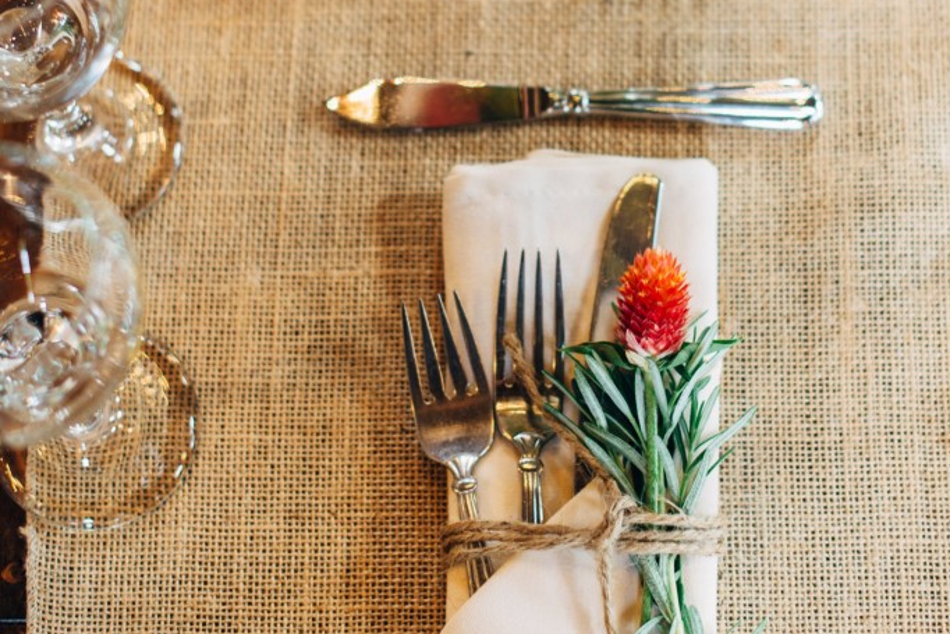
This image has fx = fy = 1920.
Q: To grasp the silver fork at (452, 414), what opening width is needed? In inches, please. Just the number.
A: 1.0
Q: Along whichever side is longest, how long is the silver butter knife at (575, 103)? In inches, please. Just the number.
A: 7.2
